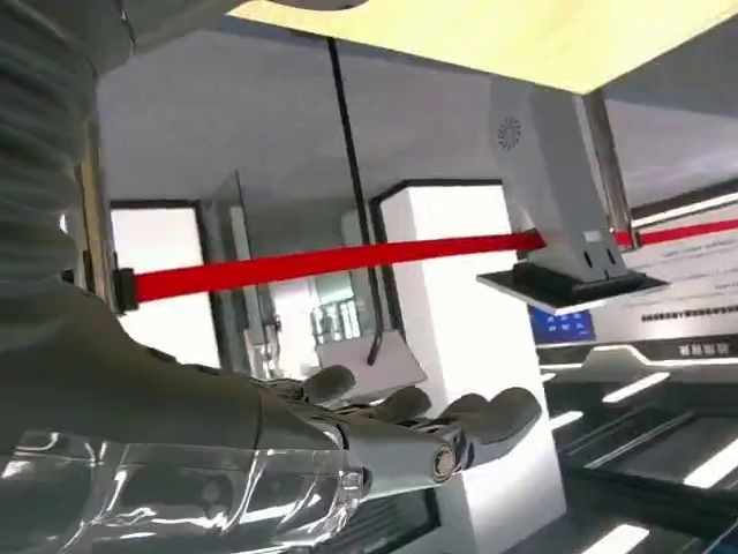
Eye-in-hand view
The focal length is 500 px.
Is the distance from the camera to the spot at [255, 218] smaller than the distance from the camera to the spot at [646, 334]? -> Yes
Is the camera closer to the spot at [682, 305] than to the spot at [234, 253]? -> No
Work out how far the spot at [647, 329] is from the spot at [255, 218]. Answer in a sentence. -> Between the spot at [647, 329] and the spot at [255, 218], the distance is 6.15 meters.
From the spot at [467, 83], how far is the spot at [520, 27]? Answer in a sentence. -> The 3D distance between the spot at [467, 83] and the spot at [520, 27] comes to 2.00 meters.
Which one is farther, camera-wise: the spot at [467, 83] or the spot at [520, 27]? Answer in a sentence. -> Depth comparison of the spot at [467, 83] and the spot at [520, 27]: the farther is the spot at [467, 83].
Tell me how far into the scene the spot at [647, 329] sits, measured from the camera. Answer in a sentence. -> The estimated depth of the spot at [647, 329] from the camera is 7.17 meters.
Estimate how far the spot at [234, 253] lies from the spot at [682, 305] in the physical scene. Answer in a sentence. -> The actual distance between the spot at [682, 305] and the spot at [234, 253] is close to 6.36 meters.
